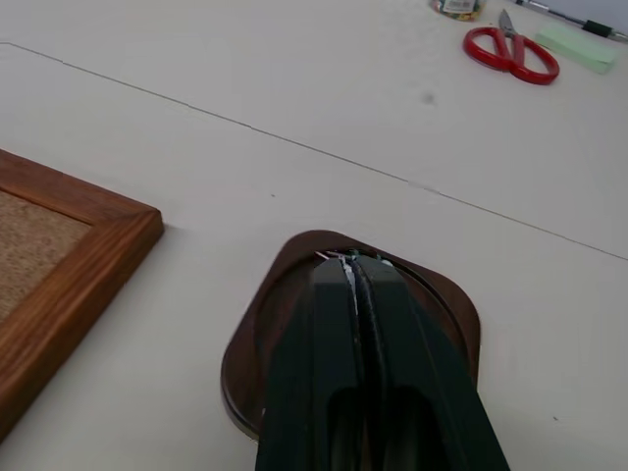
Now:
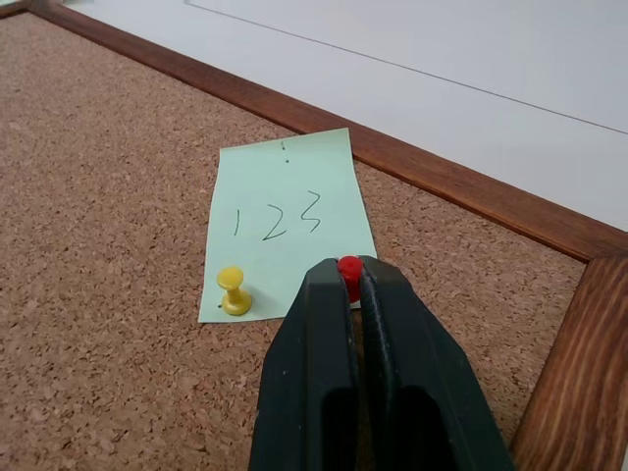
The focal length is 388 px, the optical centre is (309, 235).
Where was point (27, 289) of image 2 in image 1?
out of view
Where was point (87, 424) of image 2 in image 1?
out of view
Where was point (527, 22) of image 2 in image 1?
[186, 13]
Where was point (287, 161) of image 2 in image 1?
out of view
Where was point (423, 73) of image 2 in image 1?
[63, 63]
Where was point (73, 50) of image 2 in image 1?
out of view
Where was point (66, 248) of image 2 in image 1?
out of view
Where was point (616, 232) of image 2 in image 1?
[125, 200]
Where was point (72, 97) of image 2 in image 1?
out of view
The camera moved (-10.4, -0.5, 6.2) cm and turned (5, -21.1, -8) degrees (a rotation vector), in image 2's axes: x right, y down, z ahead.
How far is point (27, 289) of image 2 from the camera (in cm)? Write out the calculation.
In image 1: out of view, so can't triangulate
Depth by eye ~ 10.8 cm
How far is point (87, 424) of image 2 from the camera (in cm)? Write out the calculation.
In image 1: out of view, so can't triangulate
Depth by eye ~ 8.4 cm
